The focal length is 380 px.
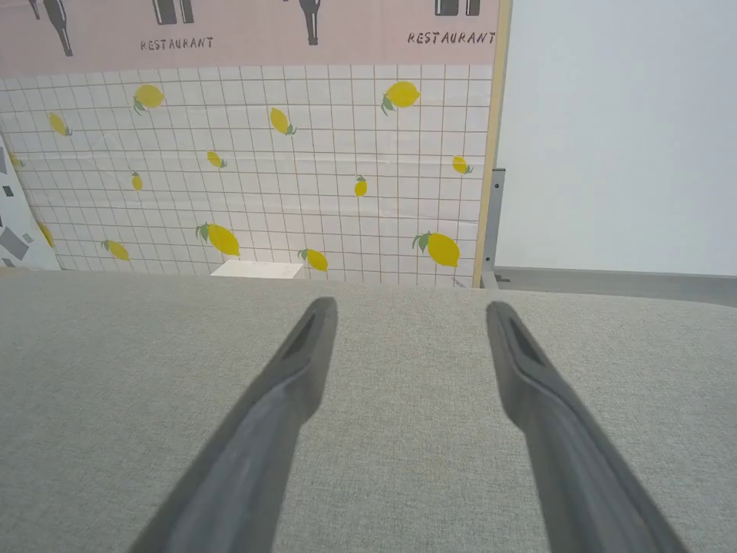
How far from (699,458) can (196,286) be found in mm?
497

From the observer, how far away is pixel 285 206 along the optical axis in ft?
3.138

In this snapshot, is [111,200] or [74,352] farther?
[111,200]

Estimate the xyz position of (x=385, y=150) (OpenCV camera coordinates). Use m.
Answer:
(0.038, -0.281, 0.847)

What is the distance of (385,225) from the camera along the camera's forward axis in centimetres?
92.5

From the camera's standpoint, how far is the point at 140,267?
1.139 meters

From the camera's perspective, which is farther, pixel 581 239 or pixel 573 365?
pixel 581 239

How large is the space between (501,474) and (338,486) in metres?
0.096

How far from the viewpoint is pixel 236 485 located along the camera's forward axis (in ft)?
0.196

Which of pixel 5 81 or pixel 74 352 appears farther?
pixel 5 81

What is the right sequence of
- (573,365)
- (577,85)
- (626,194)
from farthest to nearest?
(626,194) → (577,85) → (573,365)

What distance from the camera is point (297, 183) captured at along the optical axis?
924mm

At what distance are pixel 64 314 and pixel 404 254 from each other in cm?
68.0

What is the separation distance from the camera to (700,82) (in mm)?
785

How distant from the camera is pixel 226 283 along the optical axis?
480mm

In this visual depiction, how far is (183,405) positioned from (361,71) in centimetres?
73.3

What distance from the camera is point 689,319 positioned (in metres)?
0.360

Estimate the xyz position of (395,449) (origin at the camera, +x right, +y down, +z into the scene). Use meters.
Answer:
(0.018, 0.110, 0.239)

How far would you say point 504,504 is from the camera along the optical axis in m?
0.203

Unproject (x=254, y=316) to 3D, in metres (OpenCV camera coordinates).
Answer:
(-0.115, 0.041, 0.396)

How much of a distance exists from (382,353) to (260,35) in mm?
771

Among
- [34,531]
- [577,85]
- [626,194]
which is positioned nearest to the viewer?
[34,531]

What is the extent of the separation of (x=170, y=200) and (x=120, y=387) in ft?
2.709
